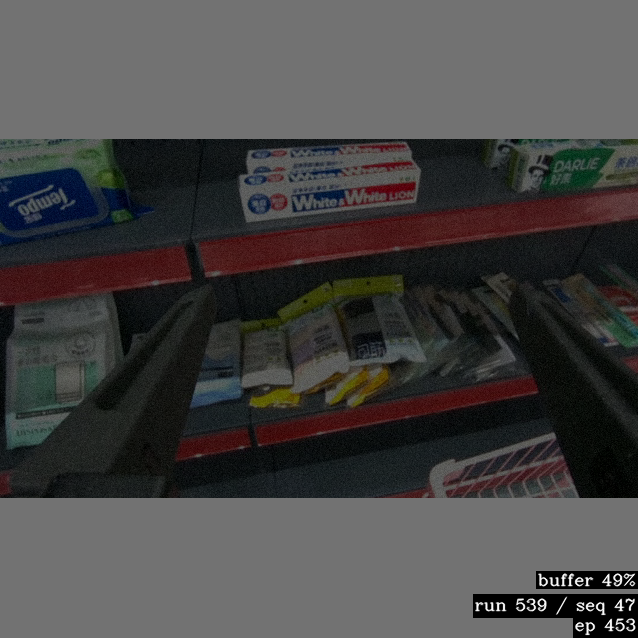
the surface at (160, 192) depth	516 mm
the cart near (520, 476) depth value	975 mm
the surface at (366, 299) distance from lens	787 mm
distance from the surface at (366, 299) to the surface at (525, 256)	439 mm
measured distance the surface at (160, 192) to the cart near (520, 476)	1027 mm
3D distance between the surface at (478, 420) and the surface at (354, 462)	353 mm
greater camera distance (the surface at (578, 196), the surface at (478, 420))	the surface at (478, 420)
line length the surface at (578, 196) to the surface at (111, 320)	789 mm
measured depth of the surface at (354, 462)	1026 mm
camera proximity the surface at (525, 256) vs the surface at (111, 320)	the surface at (111, 320)
